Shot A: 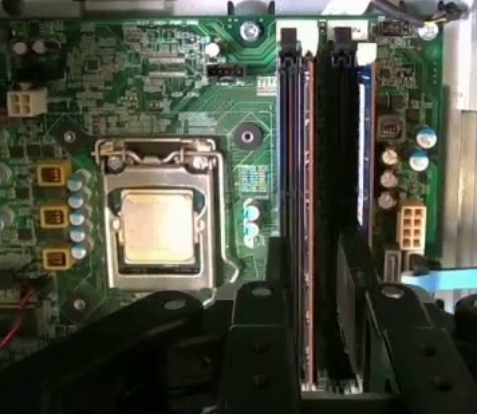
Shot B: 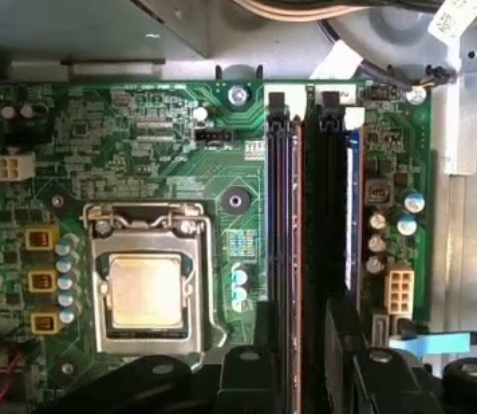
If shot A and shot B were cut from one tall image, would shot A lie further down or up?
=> down
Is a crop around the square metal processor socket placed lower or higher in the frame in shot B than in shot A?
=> lower
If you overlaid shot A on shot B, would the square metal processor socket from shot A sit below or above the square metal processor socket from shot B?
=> above
